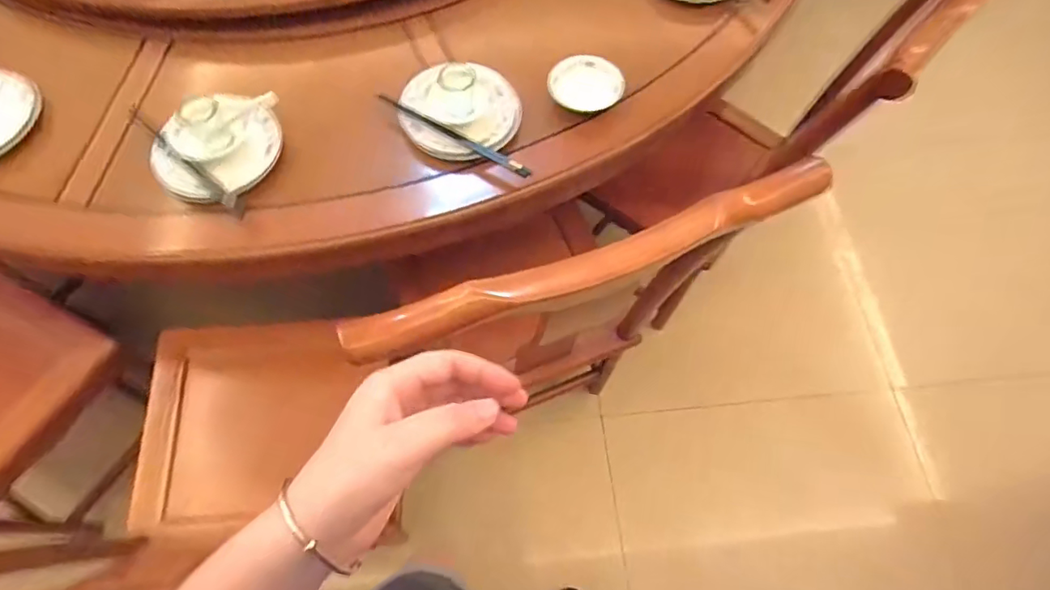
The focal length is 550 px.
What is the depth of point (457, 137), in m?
0.787
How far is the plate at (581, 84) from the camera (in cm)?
82.4
